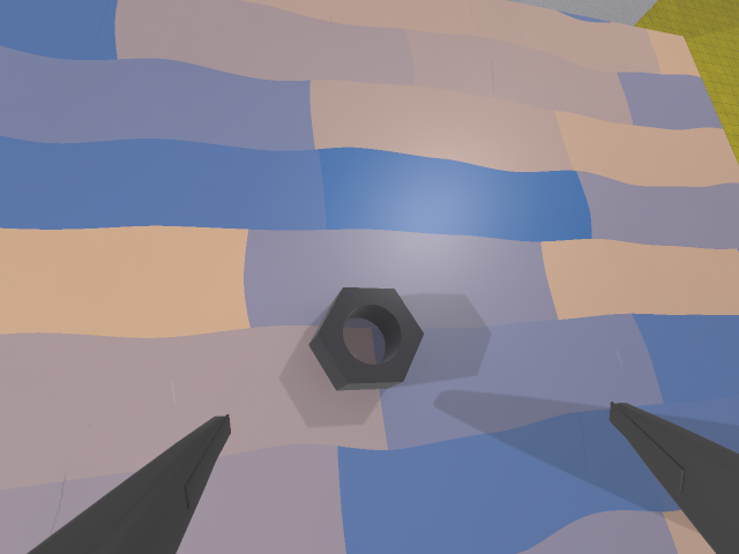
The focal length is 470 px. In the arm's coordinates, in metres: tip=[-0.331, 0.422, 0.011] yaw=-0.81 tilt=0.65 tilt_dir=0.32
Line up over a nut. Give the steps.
Nut: pixel (392, 329)
Where the gripper would land if it went straight down: (362, 428)
Offset right in the image: about 0.009 m
Offset up in the image: about 0.033 m
Image right, in the arm's axes = (cos(yaw), sin(yaw)) = (cos(-0.81), sin(-0.81)) = (0.689, -0.724)
Image up, in the arm's axes = (-sin(yaw), cos(yaw)) = (0.724, 0.689)
Move = offset right * image right + offset up * image up = 0.009 * (0.689, -0.724) + 0.033 * (0.724, 0.689) = (0.030, 0.016) m
New position = tip + move = (-0.331, 0.422) + (0.030, 0.016) = (-0.301, 0.438) m
Distance to move = sqrt(0.030^2 + 0.016^2) = 0.034 m
Already lined up (within 0.02 m)? 0.034 >= 0.02, so no
